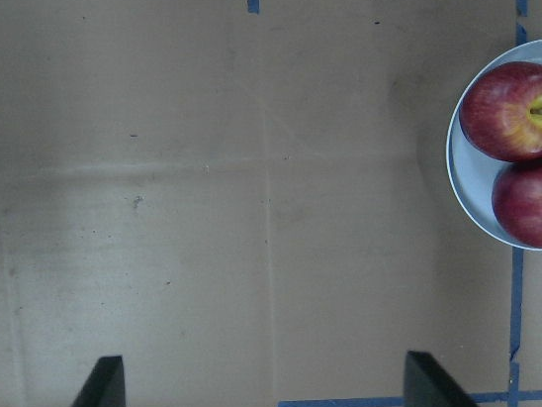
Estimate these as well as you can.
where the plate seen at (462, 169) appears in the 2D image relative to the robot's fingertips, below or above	above
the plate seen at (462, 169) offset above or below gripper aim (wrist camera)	up 2.4 in
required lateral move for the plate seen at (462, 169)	right
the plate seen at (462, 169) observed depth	15.9 in
